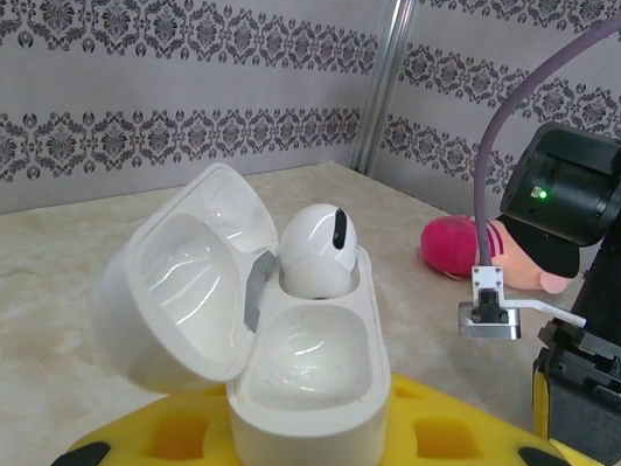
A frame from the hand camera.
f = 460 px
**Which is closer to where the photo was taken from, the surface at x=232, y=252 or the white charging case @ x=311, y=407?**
white charging case @ x=311, y=407

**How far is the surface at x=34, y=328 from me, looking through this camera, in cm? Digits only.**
34.1

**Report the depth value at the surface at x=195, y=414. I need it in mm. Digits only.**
71

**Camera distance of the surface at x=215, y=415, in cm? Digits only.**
7.0

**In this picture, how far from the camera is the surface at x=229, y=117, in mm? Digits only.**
652

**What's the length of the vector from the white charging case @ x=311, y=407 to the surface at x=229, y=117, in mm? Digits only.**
634

